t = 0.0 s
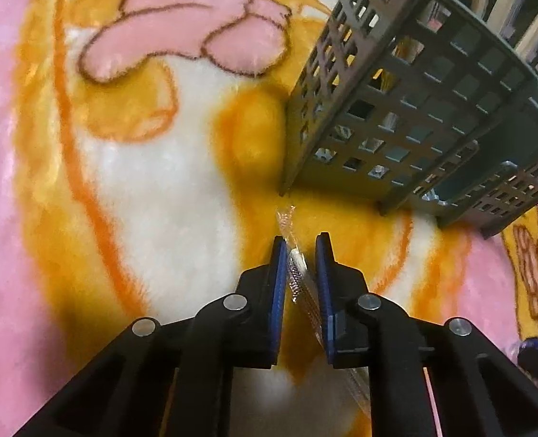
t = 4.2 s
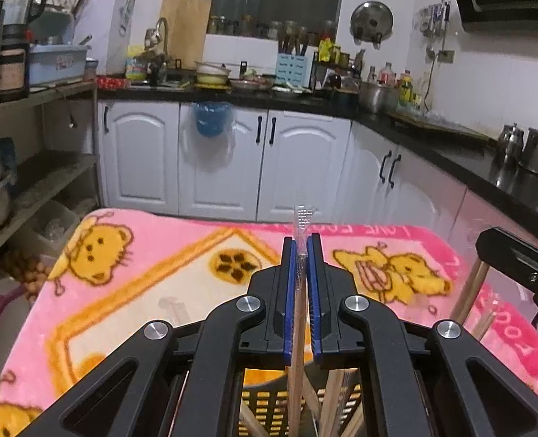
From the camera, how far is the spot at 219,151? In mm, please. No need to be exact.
1339
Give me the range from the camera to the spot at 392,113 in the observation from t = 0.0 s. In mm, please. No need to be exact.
98
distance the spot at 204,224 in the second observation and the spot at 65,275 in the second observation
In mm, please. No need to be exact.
299
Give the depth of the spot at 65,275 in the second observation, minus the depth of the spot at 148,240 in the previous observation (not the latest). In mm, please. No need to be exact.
283
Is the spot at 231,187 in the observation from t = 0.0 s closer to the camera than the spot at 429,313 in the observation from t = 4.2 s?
yes
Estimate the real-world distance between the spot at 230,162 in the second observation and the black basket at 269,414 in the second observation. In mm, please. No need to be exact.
1256
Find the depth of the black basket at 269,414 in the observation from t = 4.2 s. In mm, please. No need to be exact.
204
